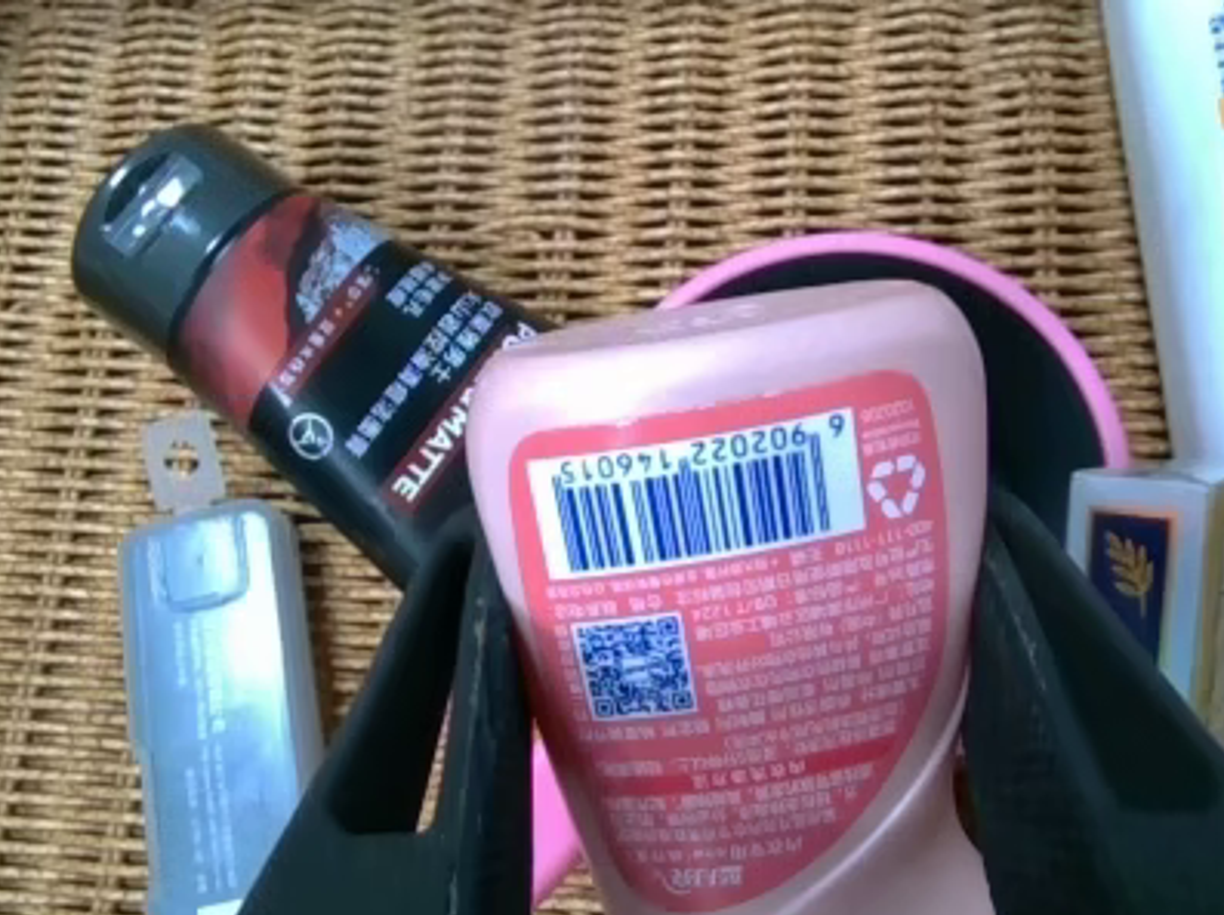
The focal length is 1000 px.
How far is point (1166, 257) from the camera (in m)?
0.201
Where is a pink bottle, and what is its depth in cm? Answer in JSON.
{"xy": [732, 445], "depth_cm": 9.2}
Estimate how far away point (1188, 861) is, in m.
0.071
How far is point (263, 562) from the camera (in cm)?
21.2
